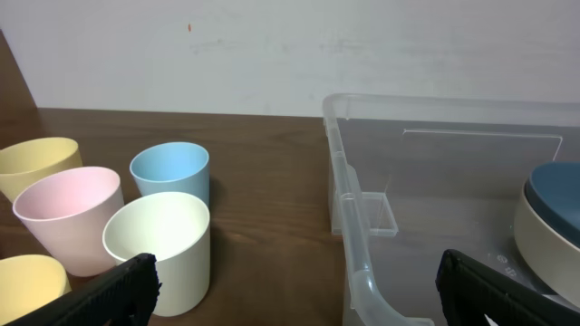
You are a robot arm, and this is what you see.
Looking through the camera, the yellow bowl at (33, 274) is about 8 in away.
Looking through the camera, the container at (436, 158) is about 14 in away.
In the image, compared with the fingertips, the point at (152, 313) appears lower.
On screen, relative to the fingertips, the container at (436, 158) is higher.
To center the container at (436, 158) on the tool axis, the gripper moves 7 in right and 3 in down.
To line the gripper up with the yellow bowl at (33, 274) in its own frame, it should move 7 in left and 3 in down.
